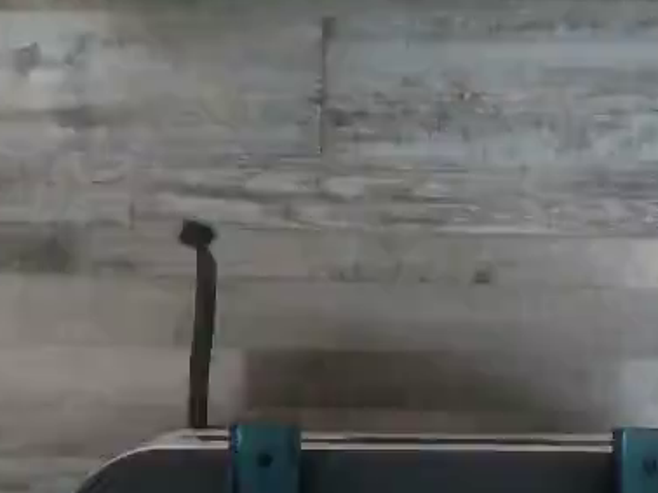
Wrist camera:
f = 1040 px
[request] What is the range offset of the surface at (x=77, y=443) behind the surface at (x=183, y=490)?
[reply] 34cm farther.
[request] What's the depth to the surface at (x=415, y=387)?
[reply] 98cm or so.
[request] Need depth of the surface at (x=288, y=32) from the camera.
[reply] I'd estimate 100cm.
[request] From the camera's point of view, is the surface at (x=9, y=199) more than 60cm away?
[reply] yes
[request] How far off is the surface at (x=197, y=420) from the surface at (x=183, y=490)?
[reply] Roughly 34cm in a straight line.
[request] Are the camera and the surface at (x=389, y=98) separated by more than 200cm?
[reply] no
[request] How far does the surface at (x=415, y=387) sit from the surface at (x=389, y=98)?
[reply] I'd say 27cm.
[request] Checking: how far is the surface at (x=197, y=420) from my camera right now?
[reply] The surface at (x=197, y=420) sits about 99cm away.
